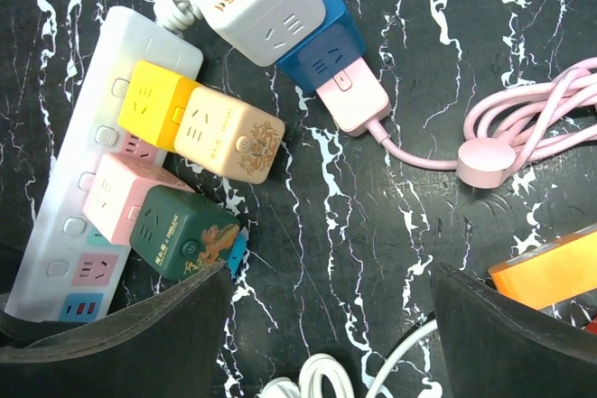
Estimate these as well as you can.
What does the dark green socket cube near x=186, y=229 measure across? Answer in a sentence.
The width of the dark green socket cube near x=186, y=229 is 7.5 centimetres.
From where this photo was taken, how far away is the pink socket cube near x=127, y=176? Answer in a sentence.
From the look of it, the pink socket cube near x=127, y=176 is 30.3 centimetres from the camera.
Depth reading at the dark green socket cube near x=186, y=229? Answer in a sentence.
The distance from the camera to the dark green socket cube near x=186, y=229 is 28.1 centimetres.
